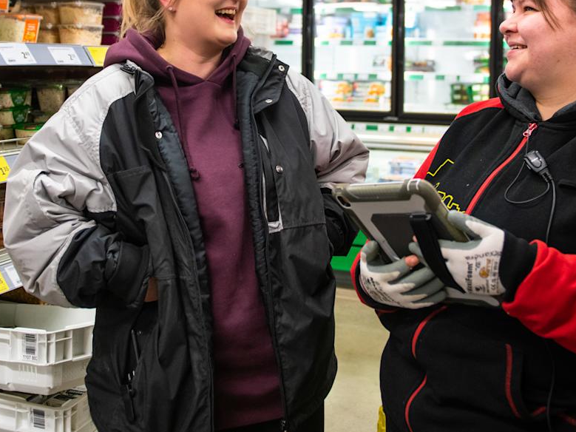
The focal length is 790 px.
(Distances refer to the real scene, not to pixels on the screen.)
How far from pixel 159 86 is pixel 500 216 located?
0.77 metres

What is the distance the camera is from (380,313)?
1.59 m

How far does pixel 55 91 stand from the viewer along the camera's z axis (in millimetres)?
2943

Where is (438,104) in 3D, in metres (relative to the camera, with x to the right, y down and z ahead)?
(1.27, -0.94, 6.63)

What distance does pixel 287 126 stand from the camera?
1732mm

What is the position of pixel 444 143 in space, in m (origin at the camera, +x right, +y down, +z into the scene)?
(0.33, -0.16, 1.67)

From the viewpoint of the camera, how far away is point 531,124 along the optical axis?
4.84 ft

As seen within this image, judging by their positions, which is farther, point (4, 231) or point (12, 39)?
point (12, 39)

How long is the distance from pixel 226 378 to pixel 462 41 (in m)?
4.97

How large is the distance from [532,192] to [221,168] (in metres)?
0.62

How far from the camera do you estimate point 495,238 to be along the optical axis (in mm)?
1230

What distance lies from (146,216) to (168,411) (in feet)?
1.25

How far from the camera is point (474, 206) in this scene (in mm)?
1466

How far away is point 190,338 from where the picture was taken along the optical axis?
5.10 feet

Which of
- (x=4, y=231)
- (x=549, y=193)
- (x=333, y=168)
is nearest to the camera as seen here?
(x=549, y=193)

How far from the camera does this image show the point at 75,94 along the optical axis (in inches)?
65.9

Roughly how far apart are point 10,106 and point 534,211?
6.66ft

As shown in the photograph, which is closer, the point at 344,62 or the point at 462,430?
the point at 462,430

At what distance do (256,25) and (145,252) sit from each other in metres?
3.41

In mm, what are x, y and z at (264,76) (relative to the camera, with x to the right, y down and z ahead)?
(-53, -309, 1726)

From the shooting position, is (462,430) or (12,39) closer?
(462,430)

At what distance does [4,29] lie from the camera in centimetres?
256

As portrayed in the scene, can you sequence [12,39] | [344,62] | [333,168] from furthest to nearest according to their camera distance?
[344,62] → [12,39] → [333,168]
